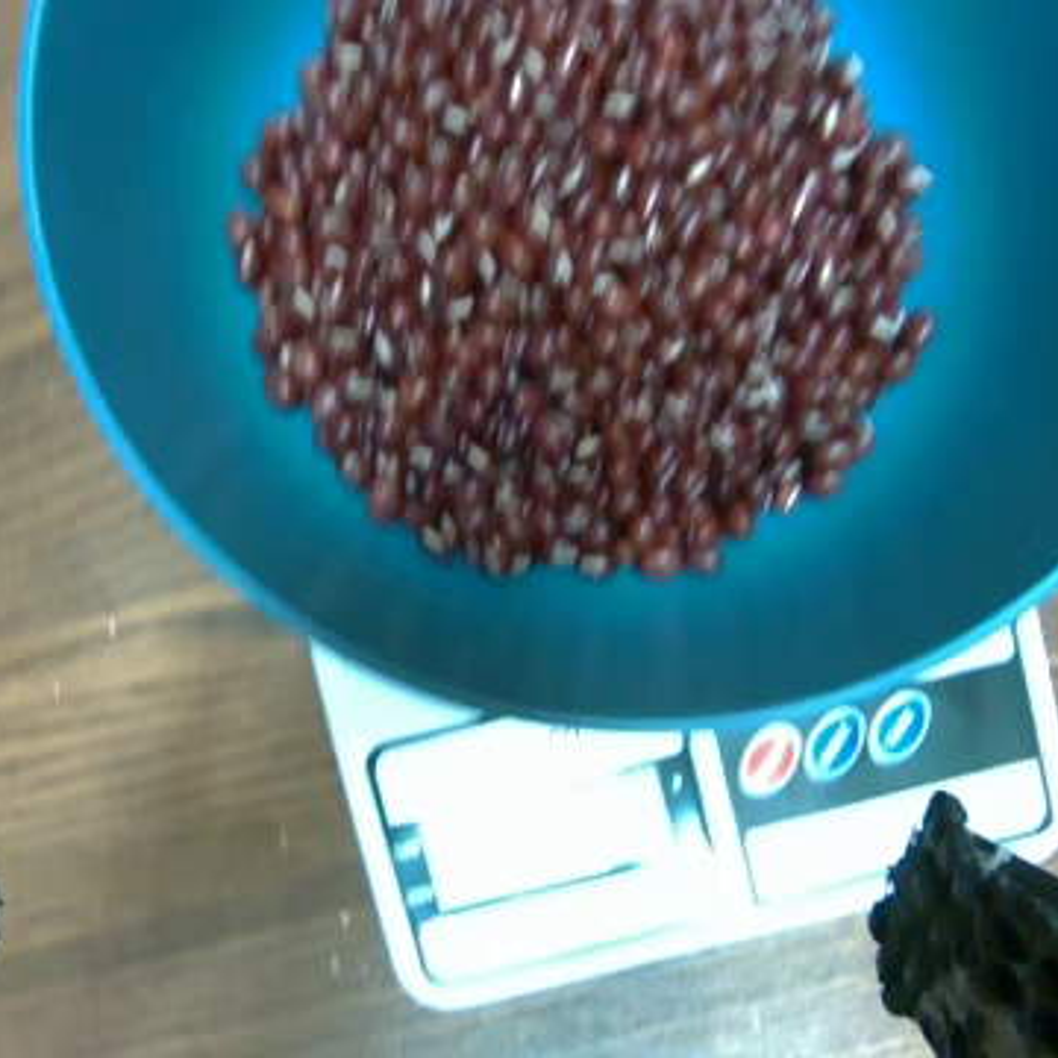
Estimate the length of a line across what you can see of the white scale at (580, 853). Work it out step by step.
Physical size ≈ 15.4 cm
Edges: (356, 834), (1052, 702)
Size in the image = sqrt((1052 - 356)^2 + (834 - 702)^2) = 708 px
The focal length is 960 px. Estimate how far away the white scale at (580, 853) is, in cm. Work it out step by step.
Distance from the camera = focal length * physical size / size in the image = 960 * 15.4 / 708 = 20.9 cm
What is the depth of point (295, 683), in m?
0.227
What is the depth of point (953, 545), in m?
0.145
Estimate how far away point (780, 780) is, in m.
0.207
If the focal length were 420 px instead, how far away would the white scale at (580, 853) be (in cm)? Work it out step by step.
Distance from the camera = focal length * physical size / size in the image = 420 * 15.4 / 708 = 9.1 cm
